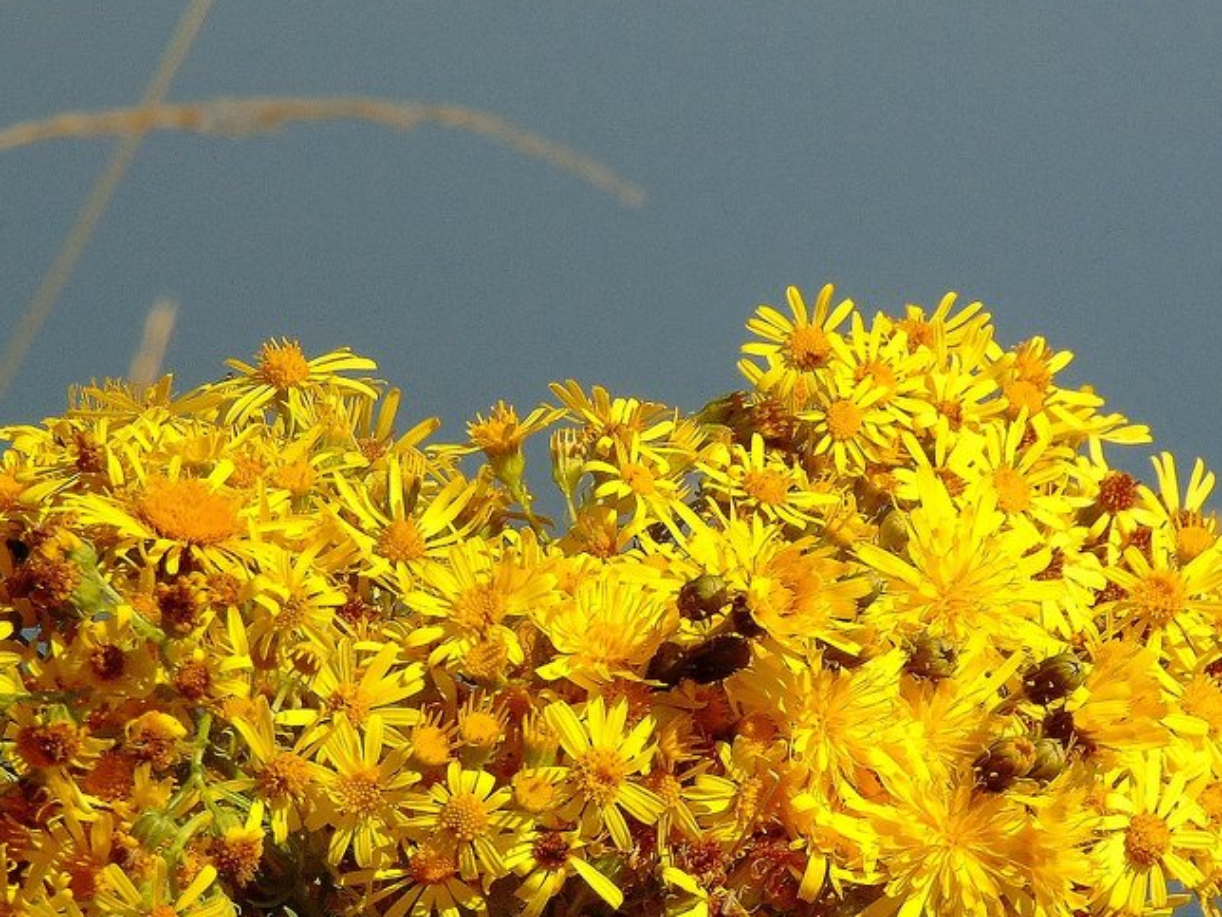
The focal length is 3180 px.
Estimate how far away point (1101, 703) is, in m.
0.424
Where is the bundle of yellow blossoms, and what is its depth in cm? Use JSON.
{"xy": [388, 701], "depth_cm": 40.5}
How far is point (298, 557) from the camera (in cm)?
41.0
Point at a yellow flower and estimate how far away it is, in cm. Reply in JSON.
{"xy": [606, 767], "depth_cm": 40.3}
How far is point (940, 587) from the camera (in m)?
0.420
